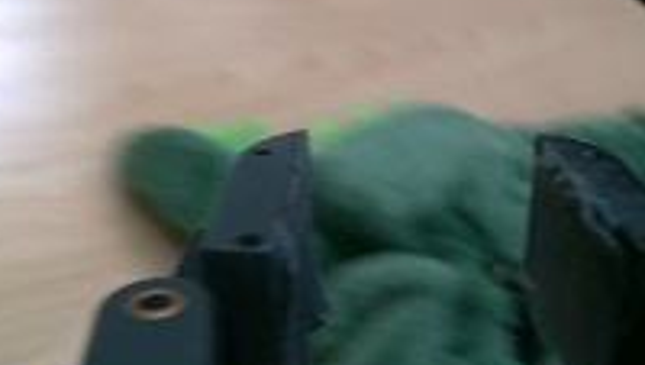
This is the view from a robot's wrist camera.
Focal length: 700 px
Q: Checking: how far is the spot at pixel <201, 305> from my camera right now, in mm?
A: 73 mm
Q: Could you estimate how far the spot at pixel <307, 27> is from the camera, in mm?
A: 358 mm
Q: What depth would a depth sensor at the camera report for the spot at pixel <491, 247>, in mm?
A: 209 mm
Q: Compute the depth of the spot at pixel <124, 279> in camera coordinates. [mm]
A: 216 mm
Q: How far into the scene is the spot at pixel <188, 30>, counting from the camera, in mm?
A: 322 mm
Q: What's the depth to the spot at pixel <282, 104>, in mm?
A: 305 mm
